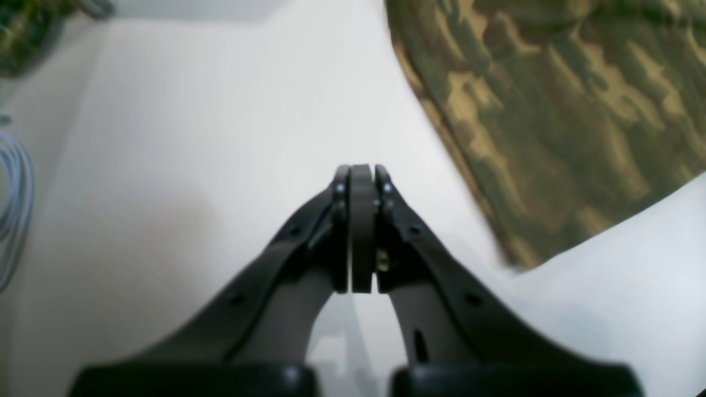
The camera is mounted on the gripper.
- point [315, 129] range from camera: 0.218 m
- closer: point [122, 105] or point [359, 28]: point [359, 28]
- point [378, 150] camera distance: 0.207 m
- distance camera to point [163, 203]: 0.232 m
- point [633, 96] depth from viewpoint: 0.191 m
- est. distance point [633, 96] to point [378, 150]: 0.169 m
